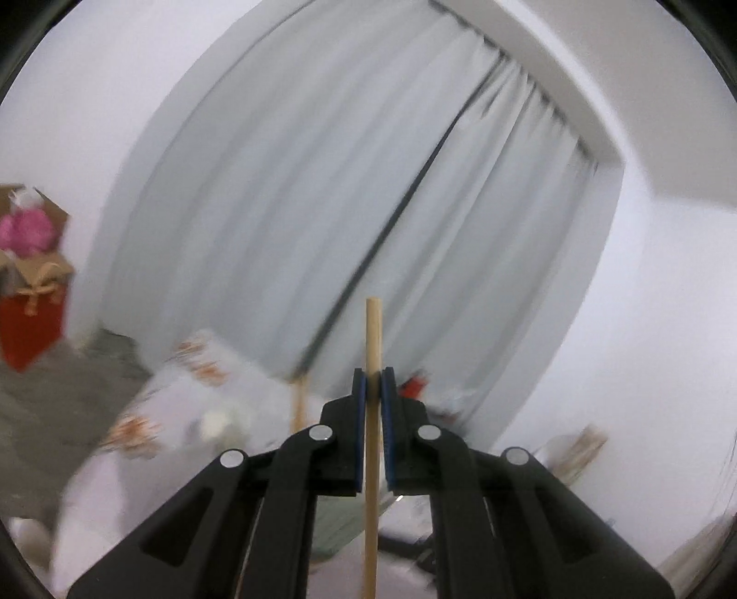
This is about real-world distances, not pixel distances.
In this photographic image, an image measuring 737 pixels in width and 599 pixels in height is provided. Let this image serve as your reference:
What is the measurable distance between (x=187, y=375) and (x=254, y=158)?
32.92 inches

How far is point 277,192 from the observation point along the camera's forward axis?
3.237 ft

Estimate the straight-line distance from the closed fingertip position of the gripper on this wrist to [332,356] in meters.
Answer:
1.077

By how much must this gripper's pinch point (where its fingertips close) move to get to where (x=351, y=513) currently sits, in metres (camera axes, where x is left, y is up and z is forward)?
(0.022, -0.207, 0.143)

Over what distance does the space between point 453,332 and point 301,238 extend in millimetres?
916

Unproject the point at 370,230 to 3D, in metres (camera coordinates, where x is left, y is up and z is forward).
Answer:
(0.000, 0.320, 1.128)

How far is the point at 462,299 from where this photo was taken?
143.4cm

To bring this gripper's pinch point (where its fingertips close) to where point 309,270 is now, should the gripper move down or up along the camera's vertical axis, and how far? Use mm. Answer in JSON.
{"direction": "up", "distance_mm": 189}

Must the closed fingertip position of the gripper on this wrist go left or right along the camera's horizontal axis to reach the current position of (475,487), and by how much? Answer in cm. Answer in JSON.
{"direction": "right", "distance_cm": 2.8}

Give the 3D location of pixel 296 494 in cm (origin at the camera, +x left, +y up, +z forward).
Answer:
(1.9, -4.7, 6.0)

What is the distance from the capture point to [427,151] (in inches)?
42.51

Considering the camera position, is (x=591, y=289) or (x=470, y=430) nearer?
(x=591, y=289)

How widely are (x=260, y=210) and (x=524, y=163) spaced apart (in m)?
1.390

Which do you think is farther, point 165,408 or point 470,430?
point 470,430

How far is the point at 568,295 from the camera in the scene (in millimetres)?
1337

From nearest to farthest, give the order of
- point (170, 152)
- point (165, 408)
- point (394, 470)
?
point (394, 470) → point (165, 408) → point (170, 152)

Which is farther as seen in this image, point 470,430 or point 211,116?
point 470,430

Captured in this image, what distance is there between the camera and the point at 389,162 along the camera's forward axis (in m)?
1.058

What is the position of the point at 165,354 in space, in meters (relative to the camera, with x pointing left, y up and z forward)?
(0.912, -0.201, 1.017)

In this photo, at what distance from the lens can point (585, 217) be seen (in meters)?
1.376

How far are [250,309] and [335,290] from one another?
14.15 inches

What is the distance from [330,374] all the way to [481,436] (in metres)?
0.968

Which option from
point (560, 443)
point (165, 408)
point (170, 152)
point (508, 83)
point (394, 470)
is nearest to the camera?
point (394, 470)

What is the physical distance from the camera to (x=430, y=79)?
0.974 metres

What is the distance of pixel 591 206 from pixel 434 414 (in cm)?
164.9

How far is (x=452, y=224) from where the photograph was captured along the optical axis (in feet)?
3.937

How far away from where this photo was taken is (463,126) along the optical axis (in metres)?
1.080
